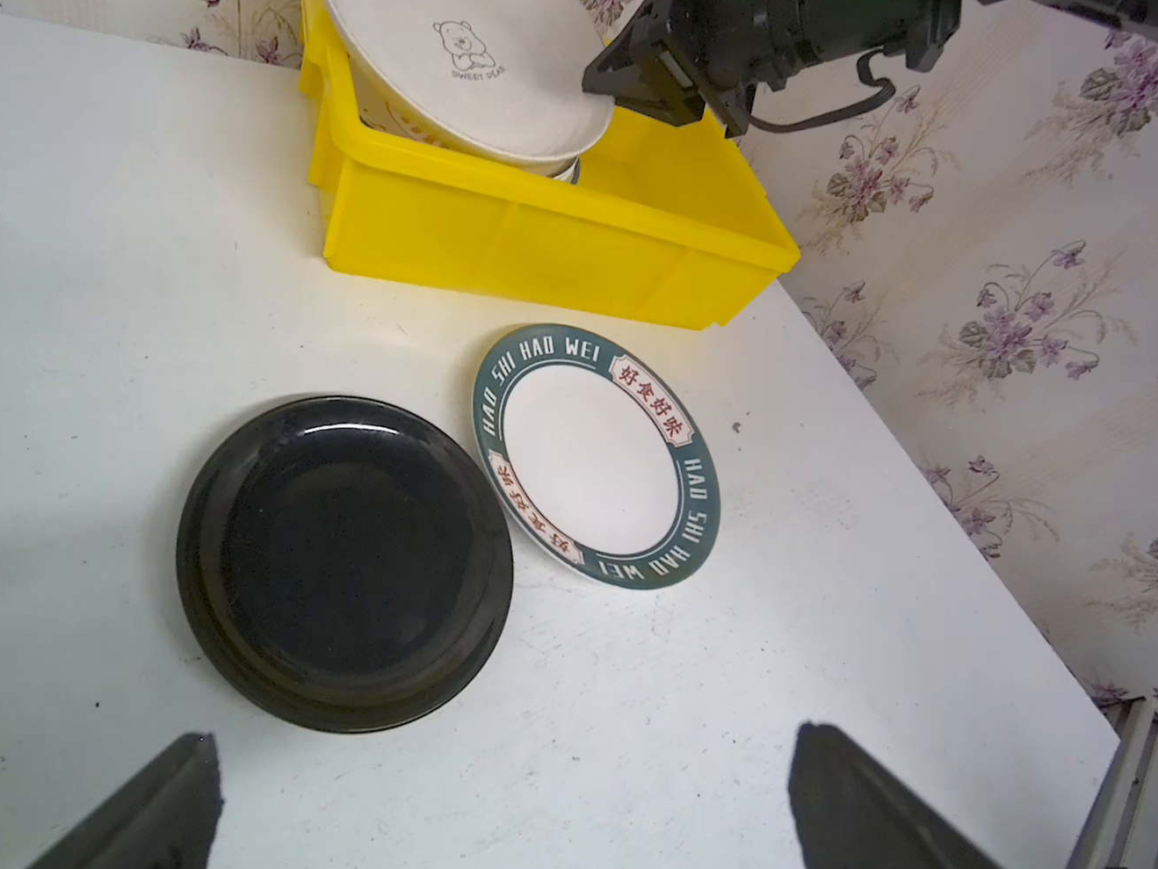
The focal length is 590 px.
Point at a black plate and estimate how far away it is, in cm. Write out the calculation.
Location: (343, 544)
Opposite edges: (344, 397), (344, 732)
Apparent span = 732 - 397 = 335 px
Actual span ≈ 14.6 cm
Distance from the camera = focal length * actual span / apparent span = 590 * 14.6 / 335 = 25.7 cm
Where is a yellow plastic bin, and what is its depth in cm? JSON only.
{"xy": [660, 240], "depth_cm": 41.2}
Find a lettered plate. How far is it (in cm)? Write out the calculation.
Location: (589, 441)
Opposite edges: (486, 356), (705, 558)
Apparent span = sqrt((705 - 486)^2 + (558 - 356)^2) = 298 px
Actual span ≈ 17.8 cm
Distance from the camera = focal length * actual span / apparent span = 590 * 17.8 / 298 = 35.2 cm
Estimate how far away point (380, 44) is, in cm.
33.6
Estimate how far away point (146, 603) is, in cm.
23.8
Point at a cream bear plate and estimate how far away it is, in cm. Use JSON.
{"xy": [466, 31], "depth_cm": 38.9}
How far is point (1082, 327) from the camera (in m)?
0.542
